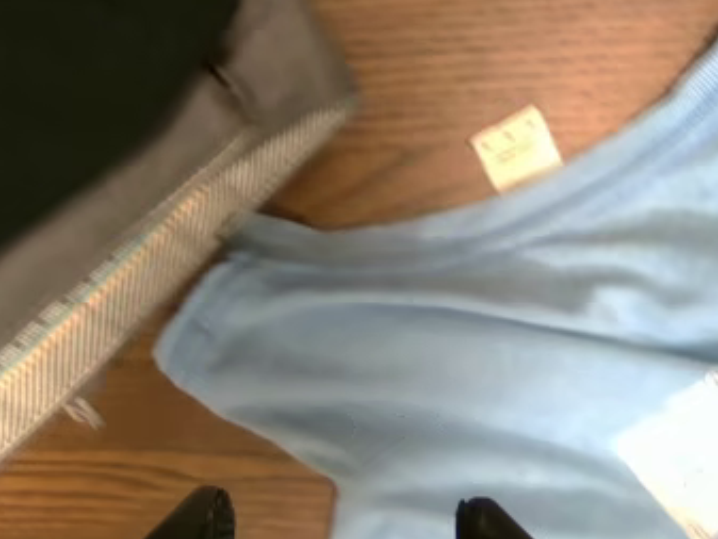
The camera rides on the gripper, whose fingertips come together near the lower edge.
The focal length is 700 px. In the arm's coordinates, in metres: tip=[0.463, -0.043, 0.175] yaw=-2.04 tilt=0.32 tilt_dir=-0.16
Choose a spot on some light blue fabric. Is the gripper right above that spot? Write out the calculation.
Light blue fabric: at (565, 350)
Spot straight below the gripper: (391, 296)
Offset right in the picture ≈ 0.067 m
Offset up in the picture ≈ -0.020 m
Picture right, in the arm's axes = (cos(yaw), sin(yaw)) = (cos(-2.04), sin(-2.04)) = (-0.452, -0.892)
Picture up, in the arm's axes = (-sin(yaw), cos(yaw)) = (0.892, -0.452)
Move = offset right × picture right + offset up × picture up = 0.067 × (-0.452, -0.892) + (-0.020) × (0.892, -0.452) = (-0.048, -0.051) m
Goal = tip + move = (0.463, -0.043) + (-0.048, -0.051) = (0.415, -0.094) m
Distance to move = √((-0.048)² + (-0.051)²) = 0.070 m
Lined up (within 0.02 m)? 0.070 ≥ 0.02, so no
